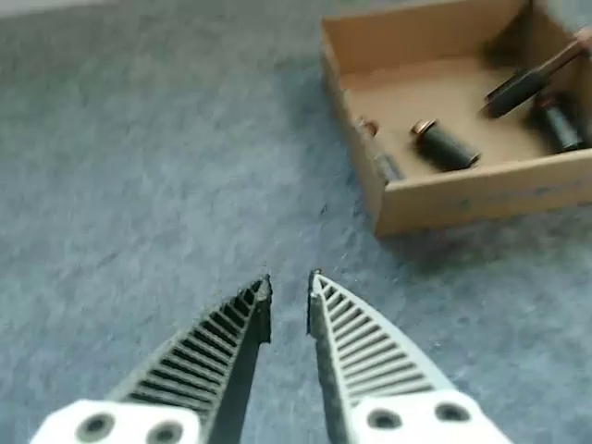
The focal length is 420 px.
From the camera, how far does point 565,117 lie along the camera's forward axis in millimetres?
258

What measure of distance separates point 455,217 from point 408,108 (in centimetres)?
9.7

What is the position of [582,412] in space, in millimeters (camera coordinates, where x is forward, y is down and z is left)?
(185, 85, -127)

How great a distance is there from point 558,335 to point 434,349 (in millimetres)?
60

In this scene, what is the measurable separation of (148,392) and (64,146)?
0.270m

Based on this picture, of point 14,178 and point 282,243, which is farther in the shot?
point 14,178

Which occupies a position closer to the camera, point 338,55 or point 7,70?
point 338,55

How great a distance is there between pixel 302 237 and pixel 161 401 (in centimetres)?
16.6

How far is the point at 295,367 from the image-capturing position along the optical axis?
20.4 centimetres

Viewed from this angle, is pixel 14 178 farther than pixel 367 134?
Yes

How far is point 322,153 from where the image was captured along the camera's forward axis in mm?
278

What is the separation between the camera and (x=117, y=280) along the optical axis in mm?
237

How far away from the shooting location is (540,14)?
0.282 meters

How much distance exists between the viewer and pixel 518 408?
0.188 meters

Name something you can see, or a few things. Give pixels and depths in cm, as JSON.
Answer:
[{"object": "box", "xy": [462, 195], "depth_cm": 21.1}]

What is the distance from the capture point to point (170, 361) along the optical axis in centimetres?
9.1

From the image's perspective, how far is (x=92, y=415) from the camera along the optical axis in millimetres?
73

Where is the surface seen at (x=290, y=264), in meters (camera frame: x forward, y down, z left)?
(0.234, 0.024, 0.003)
